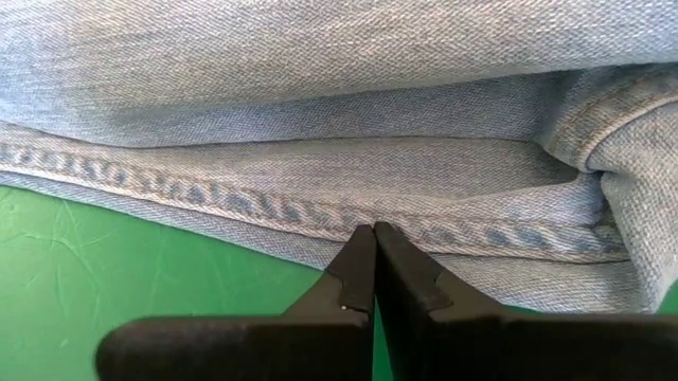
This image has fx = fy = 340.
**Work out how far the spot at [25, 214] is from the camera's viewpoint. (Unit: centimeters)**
Depth: 11.3 centimeters.

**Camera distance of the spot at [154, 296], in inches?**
Roughly 4.0 inches.

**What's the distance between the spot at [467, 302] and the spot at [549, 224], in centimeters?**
~5.3 centimeters

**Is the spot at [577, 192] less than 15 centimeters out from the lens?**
yes

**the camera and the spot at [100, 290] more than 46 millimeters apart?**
yes

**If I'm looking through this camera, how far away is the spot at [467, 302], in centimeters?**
The camera is 6.1 centimeters from the spot at [467, 302].

